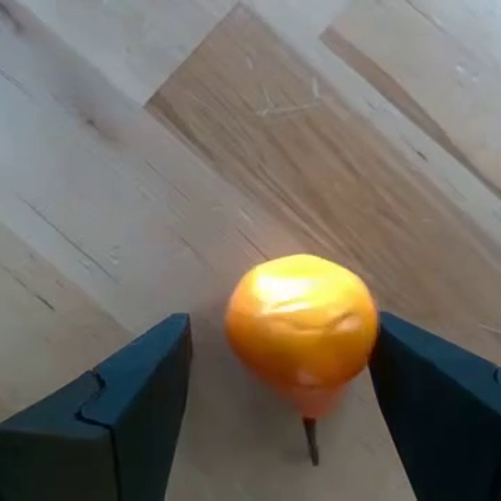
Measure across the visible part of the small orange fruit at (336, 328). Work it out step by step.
True span ≈ 2.8 cm
Edge pixels: (264, 380), (376, 300)
Span in pixels = √((376 − 264)² + (380 − 300)²) = 138 px
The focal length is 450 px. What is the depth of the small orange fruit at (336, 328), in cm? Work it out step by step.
Depth = focal length × true span ÷ span in pixels = 450 × 2.8 ÷ 138 = 9.1 cm
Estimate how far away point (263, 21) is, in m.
0.116
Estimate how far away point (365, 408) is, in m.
0.113
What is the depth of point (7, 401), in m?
0.107
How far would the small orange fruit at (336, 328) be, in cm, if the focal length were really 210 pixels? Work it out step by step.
Depth = focal length × true span ÷ span in pixels = 210 × 2.8 ÷ 138 = 4.3 cm
